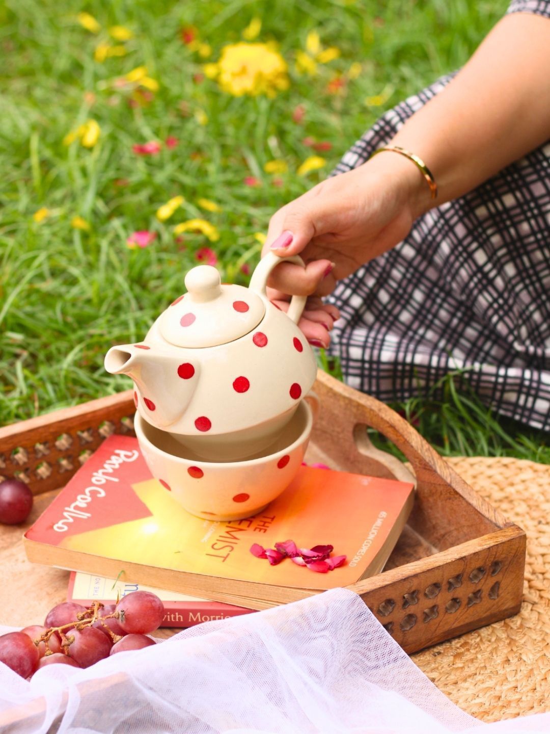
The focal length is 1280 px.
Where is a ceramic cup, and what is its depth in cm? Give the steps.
Position in the image: (226, 476)
Edge pixels: (155, 476), (301, 462)
Apparent size = √((301 - 155)² + (476 - 462)²) = 147 px
True size ≈ 8.0 cm
Depth = focal length × true size / apparent size = 1280 × 8.0 / 147 = 69.7 cm
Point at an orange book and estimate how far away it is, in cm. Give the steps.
Position in the image: (214, 550)
Edge pixels: (32, 527), (399, 533)
Apparent size = √((399 - 32)² + (533 - 527)²) = 367 px
True size ≈ 20.4 cm
Depth = focal length × true size / apparent size = 1280 × 20.4 / 367 = 71.1 cm
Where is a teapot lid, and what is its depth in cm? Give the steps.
Position in the image: (211, 311)
Edge pixels: (159, 323), (262, 300)
Apparent size = √((262 - 159)² + (323 - 300)²) = 106 px
True size ≈ 5.4 cm
Depth = focal length × true size / apparent size = 1280 × 5.4 / 106 = 65.2 cm
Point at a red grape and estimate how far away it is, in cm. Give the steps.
Position in the image: (141, 612)
Edge pixels: (117, 610), (163, 610)
Apparent size = 163 - 117 = 46 px
True size ≈ 2.3 cm
Depth = focal length × true size / apparent size = 1280 × 2.3 / 46 = 64.0 cm
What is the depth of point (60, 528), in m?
0.715
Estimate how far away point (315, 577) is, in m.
0.669
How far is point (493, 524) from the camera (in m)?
0.696
